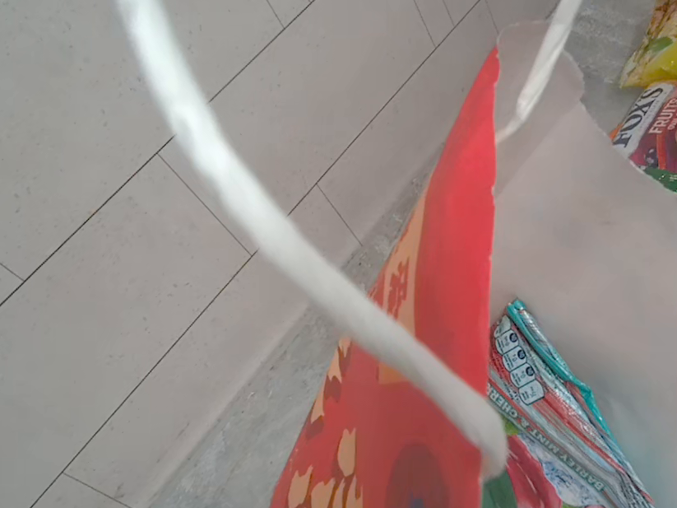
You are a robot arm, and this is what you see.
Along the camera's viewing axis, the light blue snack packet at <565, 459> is 0.243 meters out.
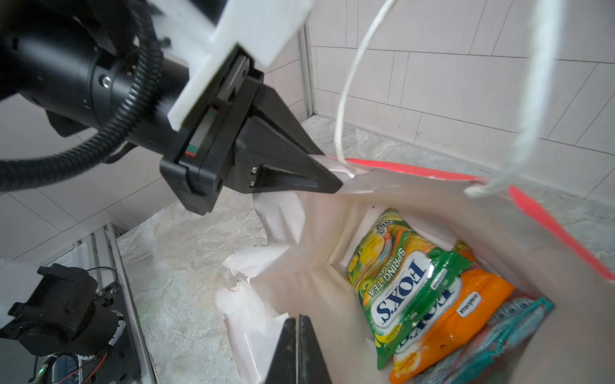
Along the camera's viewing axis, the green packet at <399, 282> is 0.245 meters out.
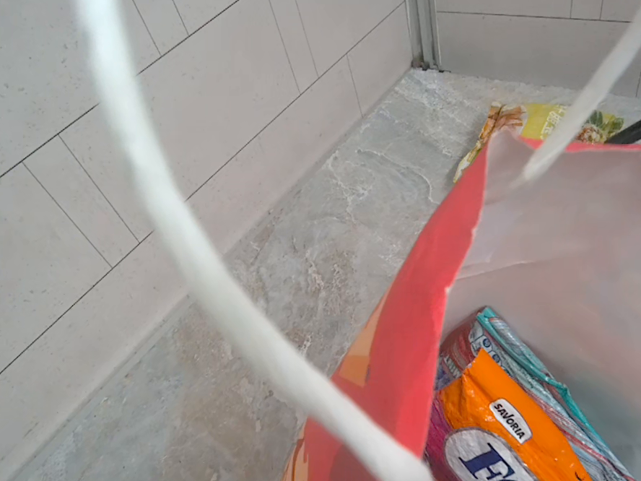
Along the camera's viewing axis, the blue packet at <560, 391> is 0.239 meters out.
